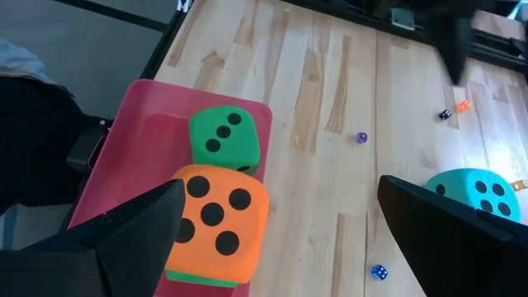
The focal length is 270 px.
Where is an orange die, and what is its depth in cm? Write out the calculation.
Location: (215, 252)
Edge pixels: (206, 277), (225, 168)
Size in the image = √((225 - 206)² + (277 - 168)²) = 111 px
Actual size ≈ 7.8 cm
Depth = focal length · actual size / size in the image = 270 · 7.8 / 111 = 19.0 cm
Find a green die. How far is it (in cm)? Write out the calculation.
Location: (224, 137)
Edge pixels: (190, 140), (257, 140)
Size in the image = 257 - 190 = 67 px
Actual size ≈ 7.7 cm
Depth = focal length · actual size / size in the image = 270 · 7.7 / 67 = 31.0 cm
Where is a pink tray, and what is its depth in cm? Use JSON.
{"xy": [145, 152], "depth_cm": 37.1}
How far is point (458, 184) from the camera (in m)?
0.354
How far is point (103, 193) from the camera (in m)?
0.316
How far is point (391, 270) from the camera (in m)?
0.361
